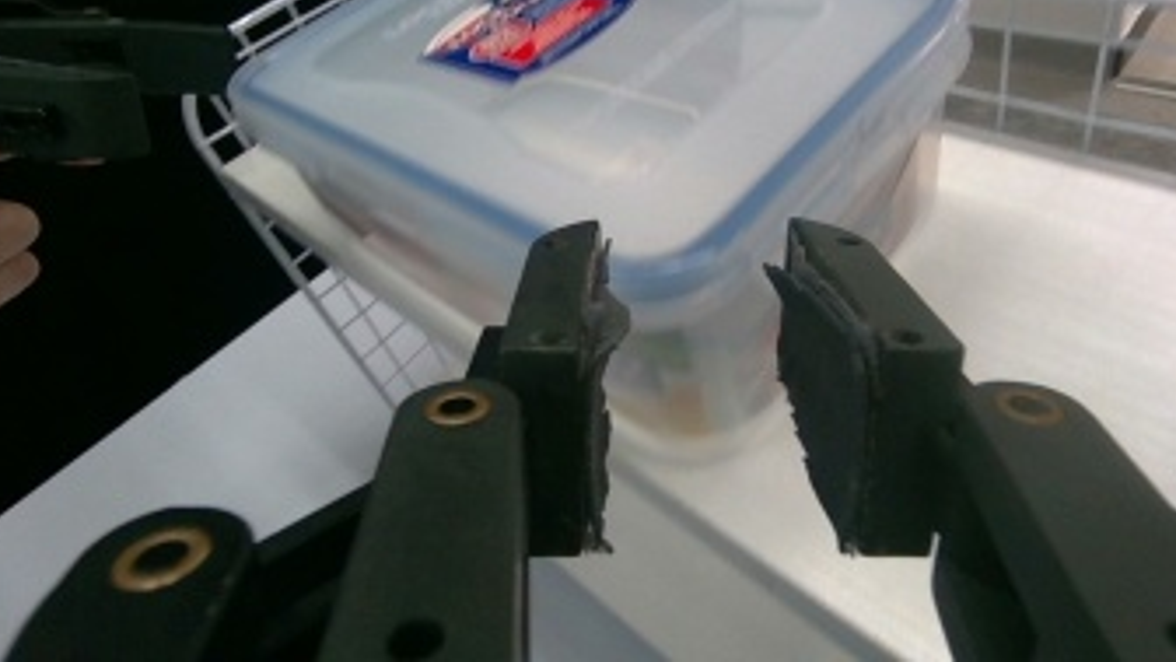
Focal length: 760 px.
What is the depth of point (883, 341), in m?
0.071
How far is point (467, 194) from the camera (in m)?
0.164
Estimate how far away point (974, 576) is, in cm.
6.6
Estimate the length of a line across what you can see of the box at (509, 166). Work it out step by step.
True span ≈ 19.1 cm
Edge pixels: (248, 132), (907, 220)
Span in pixels = √((907 - 248)² + (220 - 132)²) = 665 px
